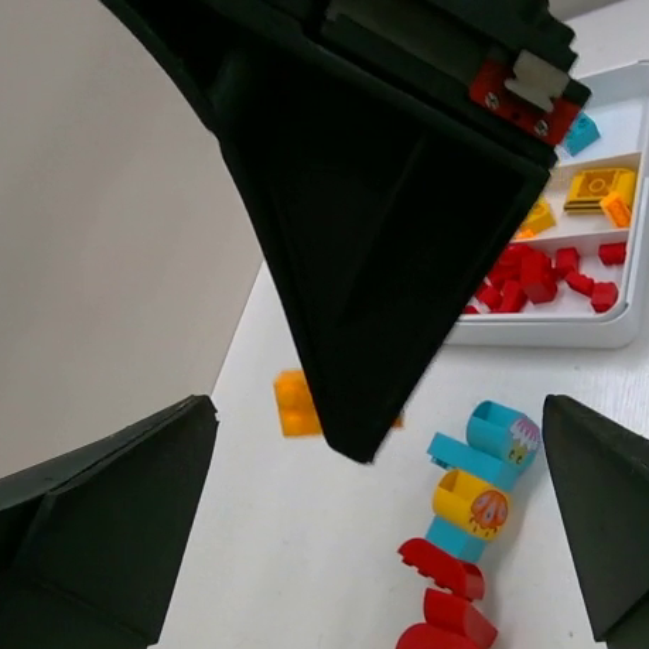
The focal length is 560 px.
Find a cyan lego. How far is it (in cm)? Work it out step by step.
Pixel: (443, 533)
Opposite edges: (430, 528), (481, 555)
Size in the image = √((481 − 430)² + (555 − 528)²) = 58 px
Physical size ≈ 4.4 cm
Depth = focal length × physical size ÷ size in the image = 560 × 4.4 ÷ 58 = 42.5 cm
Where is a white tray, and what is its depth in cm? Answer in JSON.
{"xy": [625, 106], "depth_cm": 53.4}
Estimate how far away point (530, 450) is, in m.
0.429
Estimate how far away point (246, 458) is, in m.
0.613
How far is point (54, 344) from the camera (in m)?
0.539
